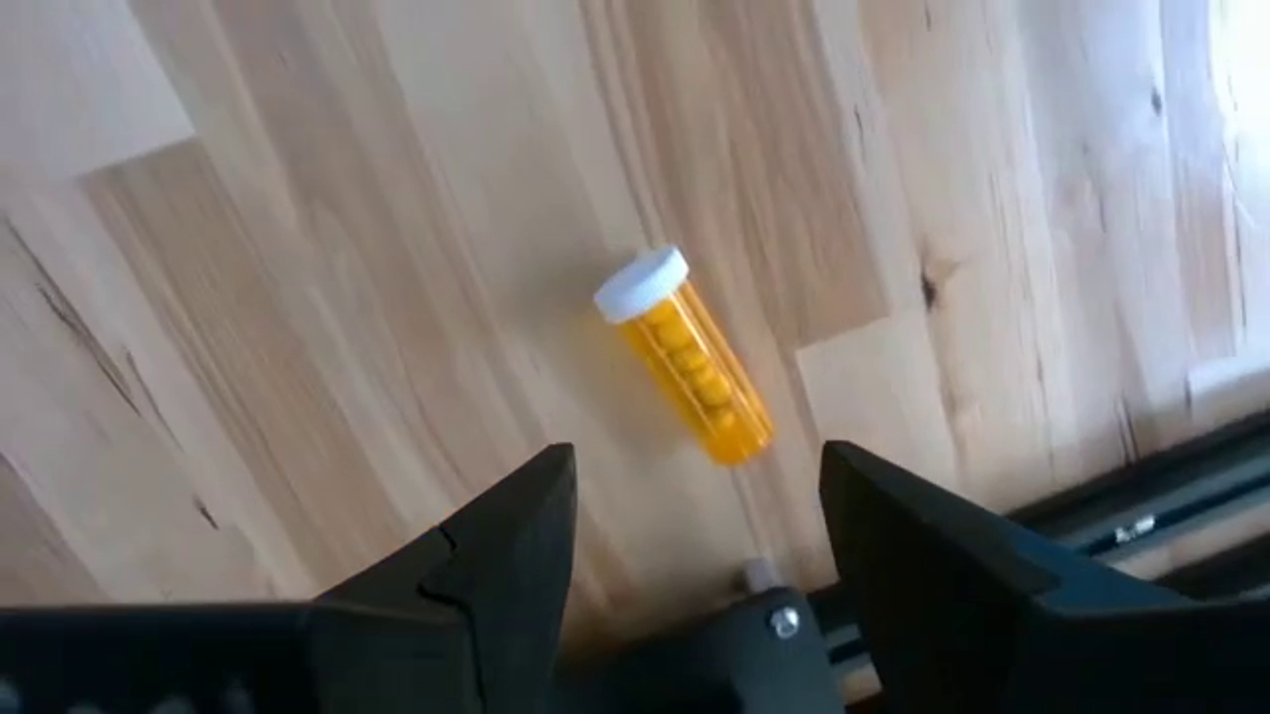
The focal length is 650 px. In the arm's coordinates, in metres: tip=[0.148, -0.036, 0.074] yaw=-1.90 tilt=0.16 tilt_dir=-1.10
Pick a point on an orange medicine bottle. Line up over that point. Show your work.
Orange medicine bottle: at (645, 298)
Spot straight below the gripper: (657, 360)
Error right in the image: about -0.004 m
Error up in the image: about 0.019 m
Image right, in the arm's axes = (cos(yaw), sin(yaw)) = (cos(-1.90), sin(-1.90)) = (-0.323, -0.946)
Image up, in the arm's axes = (-sin(yaw), cos(yaw)) = (0.946, -0.323)
Move = error right * image right + error up * image up = -0.004 * (-0.323, -0.946) + 0.019 * (0.946, -0.323) = (0.019, -0.002) m
New position = tip + move = (0.148, -0.036) + (0.019, -0.002) = (0.167, -0.038) m
Distance to move = sqrt(0.019^2 + (-0.002)^2) = 0.019 m
Lined up before moving (within 0.02 m)? 0.019 < 0.02, so yes
